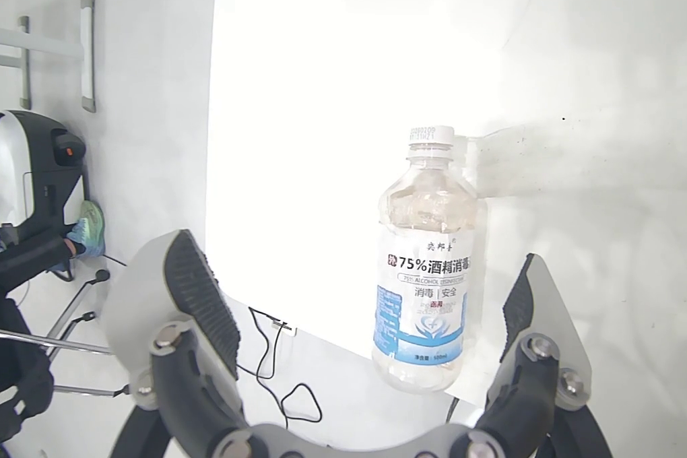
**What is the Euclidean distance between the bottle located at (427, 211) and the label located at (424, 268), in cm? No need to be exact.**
4 cm

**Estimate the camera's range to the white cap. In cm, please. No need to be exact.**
20 cm

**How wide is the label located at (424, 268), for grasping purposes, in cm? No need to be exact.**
6 cm

